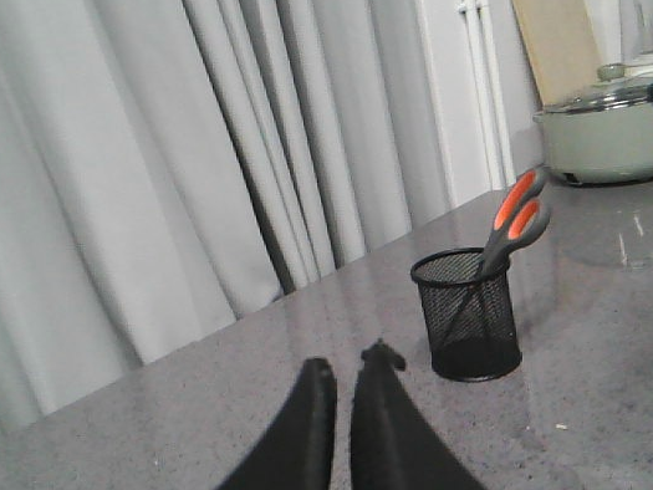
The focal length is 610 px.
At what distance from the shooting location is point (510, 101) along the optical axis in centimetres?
119.9

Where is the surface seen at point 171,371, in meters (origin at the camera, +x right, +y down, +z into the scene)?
(-0.170, 0.138, 0.686)

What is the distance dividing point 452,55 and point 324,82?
0.329 meters

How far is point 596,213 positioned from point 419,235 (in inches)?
10.47

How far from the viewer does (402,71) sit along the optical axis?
102.8 cm

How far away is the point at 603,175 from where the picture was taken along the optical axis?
40.31 inches

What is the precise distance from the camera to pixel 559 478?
40.5 cm

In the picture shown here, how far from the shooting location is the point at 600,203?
94.5 cm

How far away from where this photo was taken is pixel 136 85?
712 mm

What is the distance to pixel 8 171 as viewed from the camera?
0.613 meters

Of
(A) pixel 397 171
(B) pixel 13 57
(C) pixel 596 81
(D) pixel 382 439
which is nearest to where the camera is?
(D) pixel 382 439

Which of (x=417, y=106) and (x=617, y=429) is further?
(x=417, y=106)

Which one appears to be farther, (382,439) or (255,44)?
(255,44)

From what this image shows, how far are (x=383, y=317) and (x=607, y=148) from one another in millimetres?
556

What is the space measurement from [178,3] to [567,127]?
0.675 meters

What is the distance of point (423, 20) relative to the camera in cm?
104.1

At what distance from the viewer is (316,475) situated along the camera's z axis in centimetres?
7.5

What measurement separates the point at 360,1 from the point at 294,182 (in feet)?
0.979

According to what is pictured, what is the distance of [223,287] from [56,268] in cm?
22.6

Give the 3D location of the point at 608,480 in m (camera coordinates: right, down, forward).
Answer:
(0.180, 0.150, 0.394)

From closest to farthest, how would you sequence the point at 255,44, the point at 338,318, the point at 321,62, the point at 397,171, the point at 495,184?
1. the point at 338,318
2. the point at 255,44
3. the point at 321,62
4. the point at 397,171
5. the point at 495,184

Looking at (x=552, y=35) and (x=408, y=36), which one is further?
(x=552, y=35)

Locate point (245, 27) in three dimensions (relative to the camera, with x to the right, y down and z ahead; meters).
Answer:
(-0.105, -0.281, 0.793)
